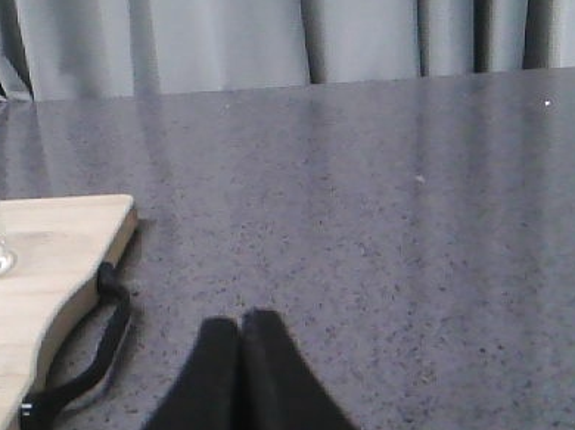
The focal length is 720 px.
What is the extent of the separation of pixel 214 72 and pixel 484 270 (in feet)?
1.486

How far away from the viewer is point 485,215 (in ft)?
1.369

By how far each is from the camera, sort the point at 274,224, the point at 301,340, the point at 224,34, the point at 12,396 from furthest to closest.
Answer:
the point at 224,34 → the point at 274,224 → the point at 301,340 → the point at 12,396

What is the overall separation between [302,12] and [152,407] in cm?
52.9

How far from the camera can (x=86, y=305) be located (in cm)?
33.8

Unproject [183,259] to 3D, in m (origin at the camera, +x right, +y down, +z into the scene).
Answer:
(-0.056, 0.024, 0.388)

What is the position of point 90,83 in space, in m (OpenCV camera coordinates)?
(-0.211, -0.141, 0.757)

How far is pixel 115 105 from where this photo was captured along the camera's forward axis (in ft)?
2.343

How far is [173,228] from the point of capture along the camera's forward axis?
0.428m

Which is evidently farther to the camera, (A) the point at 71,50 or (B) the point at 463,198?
(A) the point at 71,50

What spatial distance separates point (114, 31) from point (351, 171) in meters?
0.368

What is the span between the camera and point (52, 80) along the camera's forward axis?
0.740 meters

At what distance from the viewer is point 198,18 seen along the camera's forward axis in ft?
2.365

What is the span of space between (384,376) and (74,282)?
14.6 centimetres

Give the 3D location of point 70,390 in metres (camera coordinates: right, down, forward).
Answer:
(-0.082, 0.066, 0.274)

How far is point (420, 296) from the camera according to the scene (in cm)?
34.1

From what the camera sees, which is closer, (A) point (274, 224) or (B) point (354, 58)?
(A) point (274, 224)

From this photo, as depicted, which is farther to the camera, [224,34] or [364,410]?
[224,34]

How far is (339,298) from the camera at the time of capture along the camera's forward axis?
0.344 m

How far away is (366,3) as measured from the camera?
0.708 meters

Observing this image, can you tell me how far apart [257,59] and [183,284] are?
0.413 m

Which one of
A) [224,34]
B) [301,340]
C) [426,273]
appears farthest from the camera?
[224,34]

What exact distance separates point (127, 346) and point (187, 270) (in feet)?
0.226
